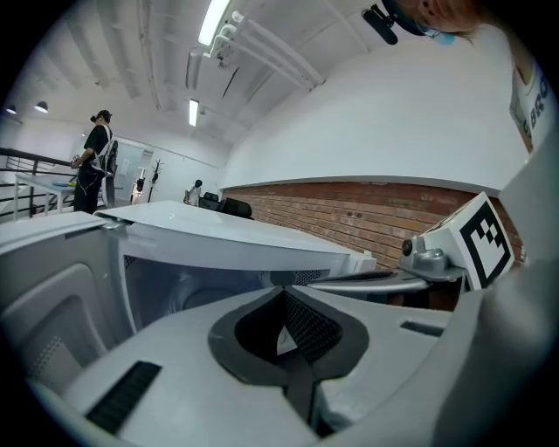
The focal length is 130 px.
* **measured depth of the point at 372,164:** 66.5 cm
* **the point at 261,269-the point at 271,139 closer to camera:** The point at 261,269
* **measured distance the point at 383,294 to the point at 309,301:** 5.4 cm
